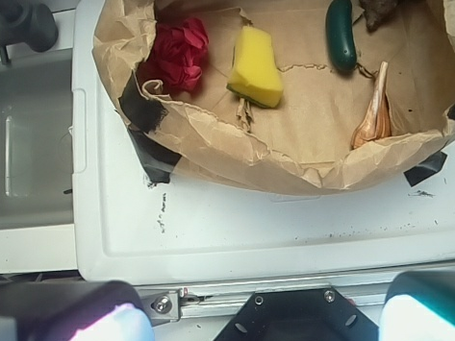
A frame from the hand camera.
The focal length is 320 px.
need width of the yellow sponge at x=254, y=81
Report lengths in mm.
Close to 39 mm.
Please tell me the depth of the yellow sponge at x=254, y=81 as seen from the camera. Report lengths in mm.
It's roughly 260 mm from the lens.
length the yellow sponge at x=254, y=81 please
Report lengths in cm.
Somewhere around 6.0 cm.
